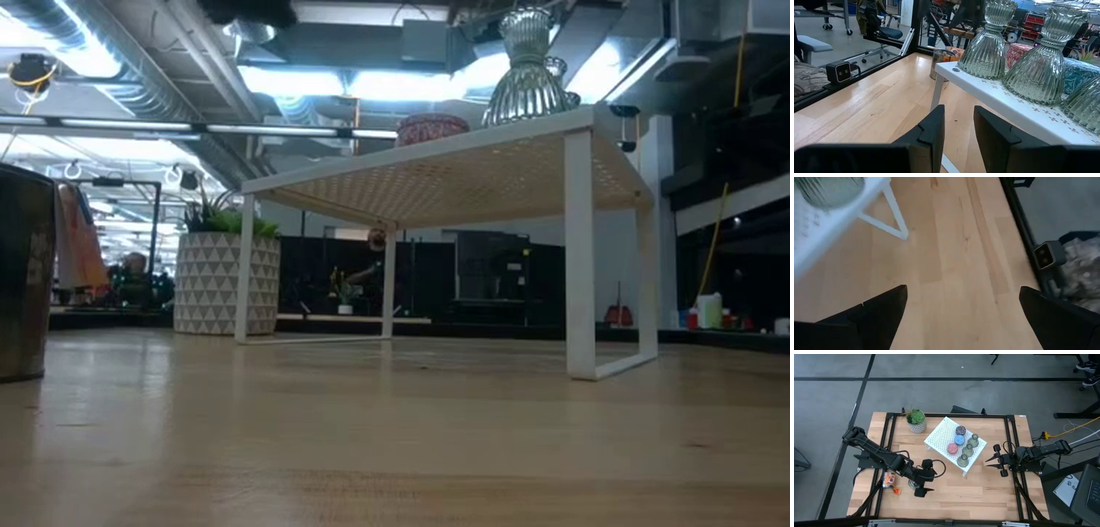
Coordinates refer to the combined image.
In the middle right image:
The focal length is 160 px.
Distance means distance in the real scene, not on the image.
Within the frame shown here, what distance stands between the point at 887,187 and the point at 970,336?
26.9 centimetres

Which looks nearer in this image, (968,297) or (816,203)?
(816,203)

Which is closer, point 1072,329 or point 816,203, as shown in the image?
point 1072,329

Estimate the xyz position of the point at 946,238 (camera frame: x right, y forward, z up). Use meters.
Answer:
(-0.004, 0.345, 0.060)

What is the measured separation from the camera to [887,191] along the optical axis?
0.22m

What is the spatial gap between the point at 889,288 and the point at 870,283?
4.1 centimetres

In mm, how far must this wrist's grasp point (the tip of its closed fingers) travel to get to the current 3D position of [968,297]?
195

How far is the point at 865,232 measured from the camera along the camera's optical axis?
13.53 inches

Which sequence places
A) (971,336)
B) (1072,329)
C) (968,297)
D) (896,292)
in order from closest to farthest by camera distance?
1. (1072,329)
2. (896,292)
3. (971,336)
4. (968,297)

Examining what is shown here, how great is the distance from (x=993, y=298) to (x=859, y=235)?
31.4 cm

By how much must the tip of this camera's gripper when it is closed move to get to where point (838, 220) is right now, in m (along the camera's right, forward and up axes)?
(-0.132, 0.060, 0.068)

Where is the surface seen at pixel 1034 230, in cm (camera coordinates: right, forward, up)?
(20.4, 36.3, 8.0)

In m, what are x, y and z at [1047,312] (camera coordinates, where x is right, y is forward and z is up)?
(0.051, 0.080, -0.025)

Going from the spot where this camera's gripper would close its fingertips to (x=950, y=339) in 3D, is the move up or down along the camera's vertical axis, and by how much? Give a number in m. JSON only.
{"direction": "down", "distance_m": 0.111}

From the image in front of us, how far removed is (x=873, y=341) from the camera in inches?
2.73

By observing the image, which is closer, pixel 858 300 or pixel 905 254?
pixel 858 300

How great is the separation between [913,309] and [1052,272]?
0.894 feet

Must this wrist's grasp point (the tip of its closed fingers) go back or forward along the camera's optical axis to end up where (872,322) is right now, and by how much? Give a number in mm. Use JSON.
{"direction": "back", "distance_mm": 42}

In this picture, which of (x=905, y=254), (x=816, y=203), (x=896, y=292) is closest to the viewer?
(x=896, y=292)

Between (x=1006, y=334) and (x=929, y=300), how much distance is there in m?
0.15

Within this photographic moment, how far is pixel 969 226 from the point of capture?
36.0 cm

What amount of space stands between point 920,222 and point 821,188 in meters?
0.21

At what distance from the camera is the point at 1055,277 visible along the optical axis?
0.968 ft

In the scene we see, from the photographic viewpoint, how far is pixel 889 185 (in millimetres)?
211

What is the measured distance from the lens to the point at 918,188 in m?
0.40

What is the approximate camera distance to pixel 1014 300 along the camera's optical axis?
0.981 feet

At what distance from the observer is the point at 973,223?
363 mm
